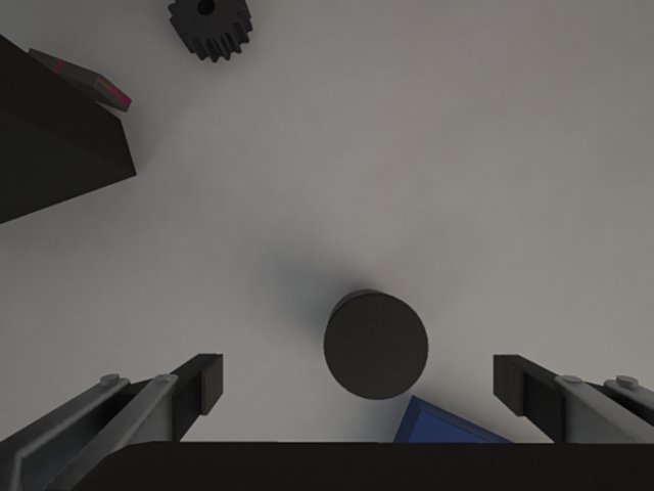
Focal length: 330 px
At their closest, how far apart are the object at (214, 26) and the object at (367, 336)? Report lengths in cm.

roughly 19.5 cm

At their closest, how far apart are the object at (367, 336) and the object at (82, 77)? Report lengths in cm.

roughly 21.0 cm

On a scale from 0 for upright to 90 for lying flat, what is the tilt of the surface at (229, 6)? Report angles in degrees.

roughly 90°

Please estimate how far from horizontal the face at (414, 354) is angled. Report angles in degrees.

roughly 0°

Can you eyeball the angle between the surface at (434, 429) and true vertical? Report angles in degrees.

roughly 90°

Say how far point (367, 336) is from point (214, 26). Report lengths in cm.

roughly 23.0 cm

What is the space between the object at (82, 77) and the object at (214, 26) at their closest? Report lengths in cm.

roughly 5.6 cm

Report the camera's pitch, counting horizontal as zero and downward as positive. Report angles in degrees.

roughly 84°

